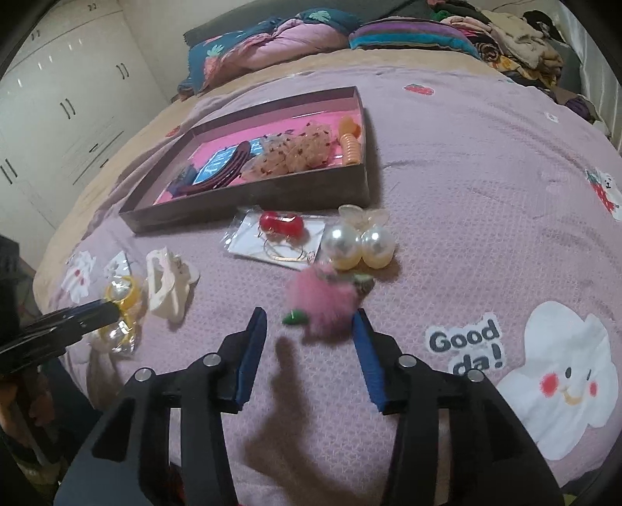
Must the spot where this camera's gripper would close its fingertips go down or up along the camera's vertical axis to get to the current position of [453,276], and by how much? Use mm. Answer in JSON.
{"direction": "up", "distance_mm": 24}

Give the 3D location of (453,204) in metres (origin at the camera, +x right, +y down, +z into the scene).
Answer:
(0.112, -0.040, 0.157)

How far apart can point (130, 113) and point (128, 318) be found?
2.729 metres

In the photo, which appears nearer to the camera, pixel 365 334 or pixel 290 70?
pixel 365 334

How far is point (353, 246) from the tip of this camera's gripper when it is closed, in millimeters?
49

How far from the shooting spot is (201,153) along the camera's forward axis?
0.350 m

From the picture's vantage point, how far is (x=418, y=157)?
0.656 feet

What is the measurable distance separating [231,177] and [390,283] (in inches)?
8.33

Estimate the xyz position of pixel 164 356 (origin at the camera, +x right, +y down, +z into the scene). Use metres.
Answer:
(-0.110, 0.076, 0.146)

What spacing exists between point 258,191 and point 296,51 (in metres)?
1.230

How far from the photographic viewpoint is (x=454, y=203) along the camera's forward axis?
6.21 inches

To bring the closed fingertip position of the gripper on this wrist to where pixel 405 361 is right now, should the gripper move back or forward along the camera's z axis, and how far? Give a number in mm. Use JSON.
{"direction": "back", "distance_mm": 54}

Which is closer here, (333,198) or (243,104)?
(333,198)

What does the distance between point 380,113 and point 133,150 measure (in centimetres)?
98.2

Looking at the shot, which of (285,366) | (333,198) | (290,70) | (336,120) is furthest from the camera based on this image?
(290,70)

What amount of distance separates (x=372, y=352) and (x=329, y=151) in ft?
0.693

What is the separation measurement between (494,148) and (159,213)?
14.63 inches

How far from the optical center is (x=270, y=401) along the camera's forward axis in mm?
114

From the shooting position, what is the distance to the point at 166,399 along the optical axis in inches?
2.40

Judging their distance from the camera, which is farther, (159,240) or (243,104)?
(243,104)

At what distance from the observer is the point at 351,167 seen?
15.6 centimetres

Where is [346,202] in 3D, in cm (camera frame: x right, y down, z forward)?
(3.0, -4.2, 18.1)

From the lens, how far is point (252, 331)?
98 mm

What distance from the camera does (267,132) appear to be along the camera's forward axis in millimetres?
319

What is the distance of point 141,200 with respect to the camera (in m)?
0.276

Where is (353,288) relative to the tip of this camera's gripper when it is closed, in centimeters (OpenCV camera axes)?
(2.4, -1.8, 0.4)

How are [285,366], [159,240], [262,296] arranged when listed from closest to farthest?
[285,366] → [262,296] → [159,240]
